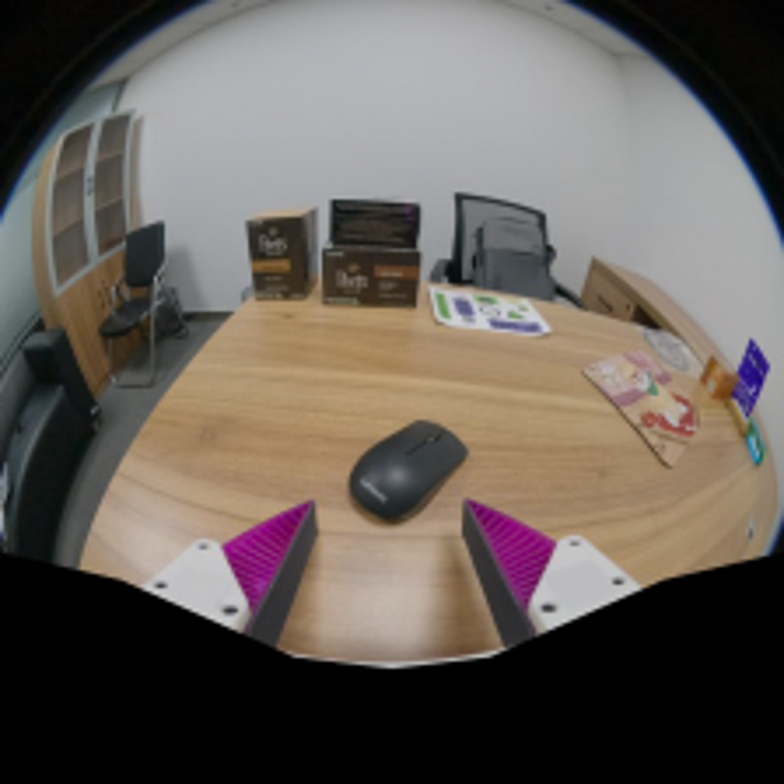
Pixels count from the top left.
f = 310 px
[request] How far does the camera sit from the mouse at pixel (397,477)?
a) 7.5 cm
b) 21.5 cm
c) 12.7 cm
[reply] b
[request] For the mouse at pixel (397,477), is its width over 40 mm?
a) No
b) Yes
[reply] b
